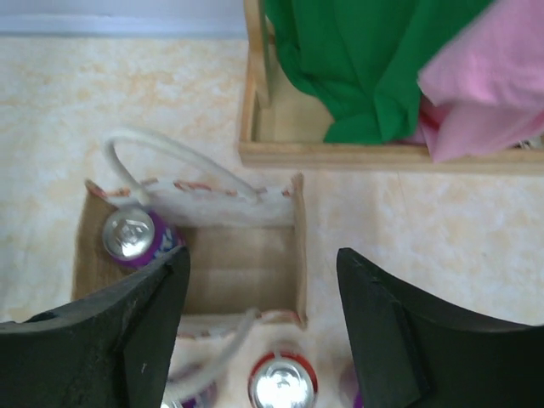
Measure the straight-line distance from pixel (384, 207) to the bare bag floor @ (243, 263). In cm, please. Answer: Close to 20.6 cm.
Which is farther from the spot the photo was taken from, the bare bag floor @ (243, 263) or pixel (101, 348)? Answer: The more distant is the bare bag floor @ (243, 263).
How far does the camera sit from pixel (218, 341)? In cm, please. Answer: It's roughly 41.4 cm from the lens.
